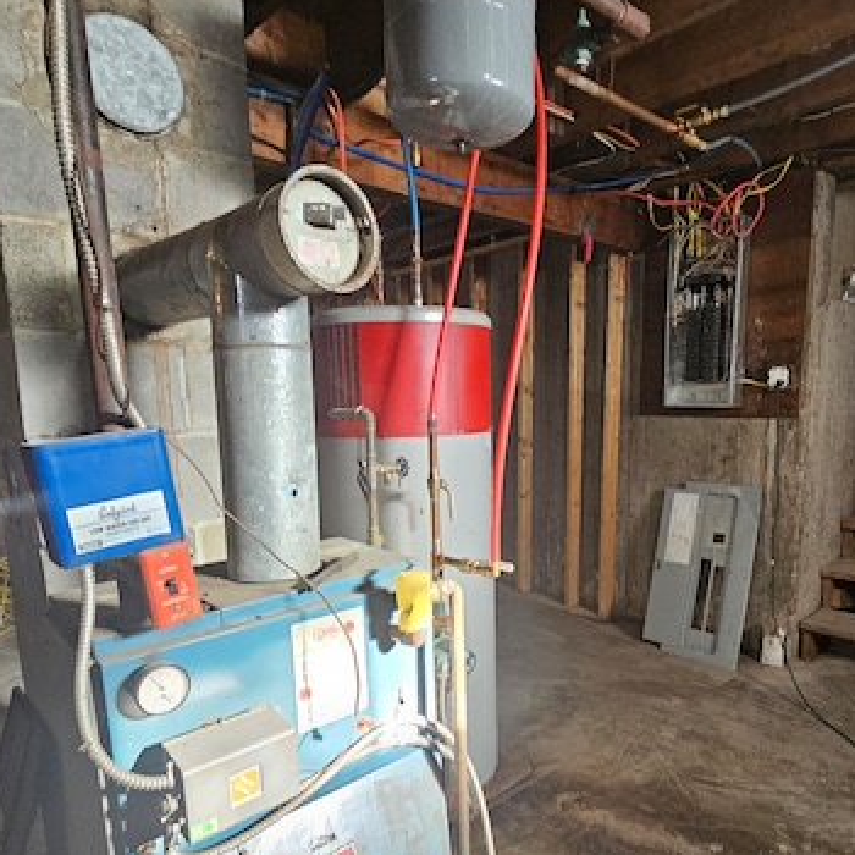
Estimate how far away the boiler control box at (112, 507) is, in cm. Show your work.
Opposite edges: (35, 508), (173, 476)
True size ≈ 17.0 cm
Apparent size = √((173 − 35)² + (508 − 476)²) = 142 px
Focal length ≈ 630 px
Distance from the camera = focal length × true size ÷ apparent size = 630 × 17.0 ÷ 142 = 75.4 cm
